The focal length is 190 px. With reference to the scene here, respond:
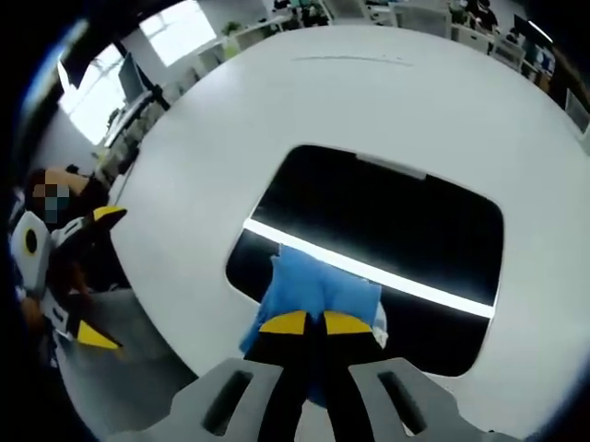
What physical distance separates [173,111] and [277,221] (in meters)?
0.603

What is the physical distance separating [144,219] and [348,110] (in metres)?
0.351

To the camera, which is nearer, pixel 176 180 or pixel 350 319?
pixel 350 319

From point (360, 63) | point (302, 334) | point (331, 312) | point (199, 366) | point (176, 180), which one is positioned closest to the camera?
point (302, 334)

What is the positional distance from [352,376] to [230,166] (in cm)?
24.0

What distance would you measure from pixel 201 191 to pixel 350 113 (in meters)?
0.212

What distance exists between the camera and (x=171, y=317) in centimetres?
16.0

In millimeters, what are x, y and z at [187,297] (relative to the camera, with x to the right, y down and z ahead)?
(-123, 75, 165)

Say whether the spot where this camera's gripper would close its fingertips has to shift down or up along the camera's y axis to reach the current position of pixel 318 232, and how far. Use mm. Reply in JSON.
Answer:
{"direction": "up", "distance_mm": 50}

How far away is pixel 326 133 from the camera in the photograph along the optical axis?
8.03 inches

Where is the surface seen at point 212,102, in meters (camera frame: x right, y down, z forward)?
(-0.217, -0.285, 0.347)

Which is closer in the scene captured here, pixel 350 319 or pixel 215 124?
pixel 350 319

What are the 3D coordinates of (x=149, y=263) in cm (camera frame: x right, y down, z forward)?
(-21.3, 5.2, 19.8)

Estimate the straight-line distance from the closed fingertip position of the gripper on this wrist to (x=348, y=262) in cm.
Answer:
3.6

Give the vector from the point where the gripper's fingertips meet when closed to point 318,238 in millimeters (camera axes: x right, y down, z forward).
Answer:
(-2, -45, 25)

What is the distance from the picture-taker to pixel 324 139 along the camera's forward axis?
20.1cm

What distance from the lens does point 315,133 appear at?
20.9cm

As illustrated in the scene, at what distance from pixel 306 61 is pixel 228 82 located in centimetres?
22.0

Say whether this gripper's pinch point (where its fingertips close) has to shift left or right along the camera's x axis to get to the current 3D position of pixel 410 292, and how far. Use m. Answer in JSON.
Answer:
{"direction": "right", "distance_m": 0.063}

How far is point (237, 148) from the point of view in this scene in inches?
9.20

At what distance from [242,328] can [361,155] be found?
19.1cm

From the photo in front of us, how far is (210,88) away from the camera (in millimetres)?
413

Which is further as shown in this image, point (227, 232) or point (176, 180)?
point (176, 180)

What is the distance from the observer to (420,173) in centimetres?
15.2

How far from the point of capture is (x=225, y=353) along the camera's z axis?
135mm

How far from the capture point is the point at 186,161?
0.262 m

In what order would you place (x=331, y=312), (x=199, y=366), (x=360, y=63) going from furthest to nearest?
1. (x=360, y=63)
2. (x=199, y=366)
3. (x=331, y=312)
